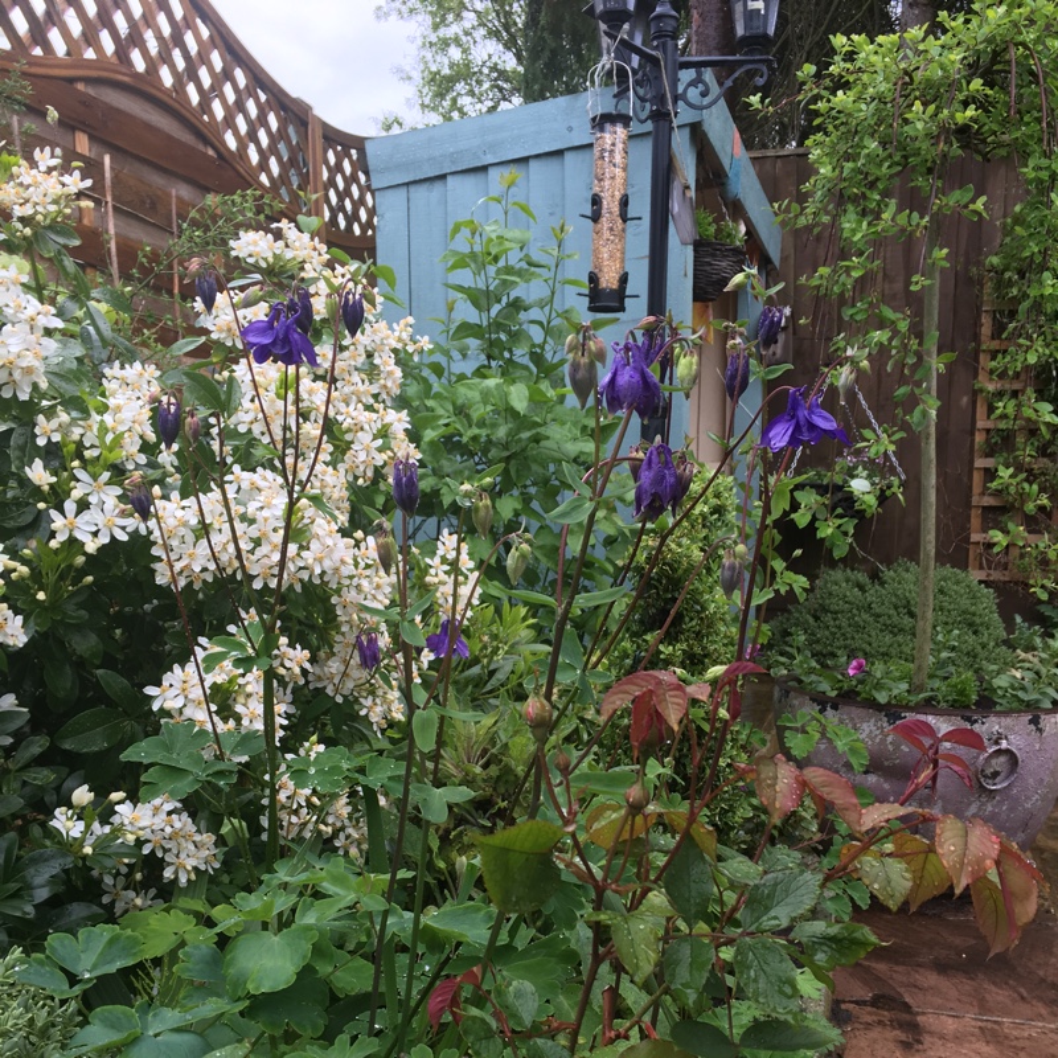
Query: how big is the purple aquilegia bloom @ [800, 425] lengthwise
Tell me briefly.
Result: At its longest, the purple aquilegia bloom @ [800, 425] measures roughly 5.6 cm.
